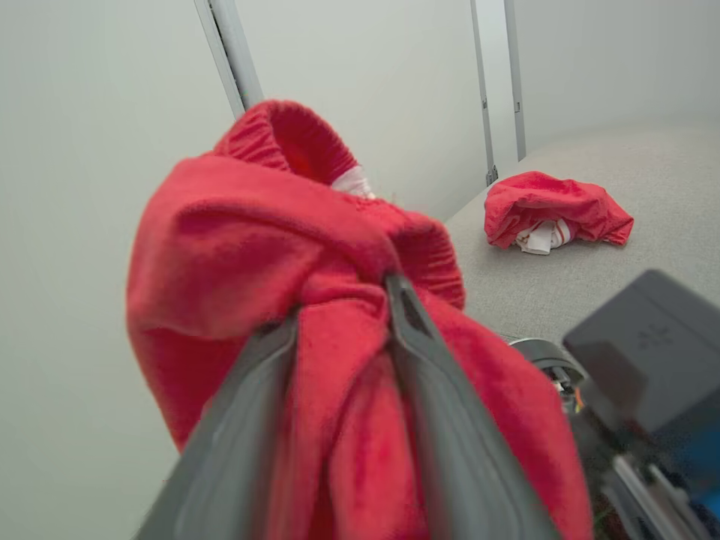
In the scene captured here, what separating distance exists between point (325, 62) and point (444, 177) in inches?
23.84

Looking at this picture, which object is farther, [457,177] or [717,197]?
[457,177]

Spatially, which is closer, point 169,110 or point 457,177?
point 169,110

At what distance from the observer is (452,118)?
4.093 feet

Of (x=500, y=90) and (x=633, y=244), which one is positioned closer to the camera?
(x=633, y=244)

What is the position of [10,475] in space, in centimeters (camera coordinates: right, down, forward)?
(-43.7, 25.7, 43.4)

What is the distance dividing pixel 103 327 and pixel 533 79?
52.73 inches

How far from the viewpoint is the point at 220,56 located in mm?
599

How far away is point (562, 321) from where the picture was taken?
0.416m

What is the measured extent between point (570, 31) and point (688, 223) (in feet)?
2.815

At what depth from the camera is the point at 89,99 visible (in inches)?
18.24

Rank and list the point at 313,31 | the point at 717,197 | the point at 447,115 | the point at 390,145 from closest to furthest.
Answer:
the point at 717,197, the point at 313,31, the point at 390,145, the point at 447,115

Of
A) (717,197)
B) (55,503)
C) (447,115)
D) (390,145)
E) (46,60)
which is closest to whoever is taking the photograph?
(46,60)

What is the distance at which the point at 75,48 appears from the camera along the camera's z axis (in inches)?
17.48

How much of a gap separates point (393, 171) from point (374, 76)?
24.7 centimetres

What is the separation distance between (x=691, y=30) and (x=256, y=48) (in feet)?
3.442

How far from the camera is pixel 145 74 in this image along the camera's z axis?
0.513m

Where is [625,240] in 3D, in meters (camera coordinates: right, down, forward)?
(0.344, -0.039, 0.475)

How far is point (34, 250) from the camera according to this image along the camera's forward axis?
436 mm

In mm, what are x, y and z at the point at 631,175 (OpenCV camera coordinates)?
(509, -177, 679)

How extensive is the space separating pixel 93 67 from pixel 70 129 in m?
0.090

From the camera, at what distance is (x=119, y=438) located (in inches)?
20.99

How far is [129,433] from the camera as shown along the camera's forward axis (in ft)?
1.784
